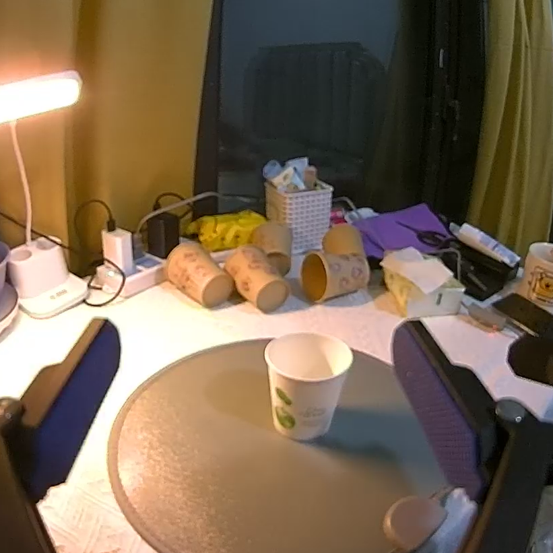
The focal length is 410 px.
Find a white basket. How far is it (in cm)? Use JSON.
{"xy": [306, 209], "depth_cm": 71.6}
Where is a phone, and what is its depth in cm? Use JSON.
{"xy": [534, 318], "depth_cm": 47.2}
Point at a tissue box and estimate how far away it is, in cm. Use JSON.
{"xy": [422, 285], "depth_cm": 51.1}
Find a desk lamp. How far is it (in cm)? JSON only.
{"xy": [40, 276], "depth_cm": 52.5}
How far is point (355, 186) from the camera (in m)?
1.21
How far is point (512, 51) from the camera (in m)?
0.98
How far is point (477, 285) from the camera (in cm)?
57.0
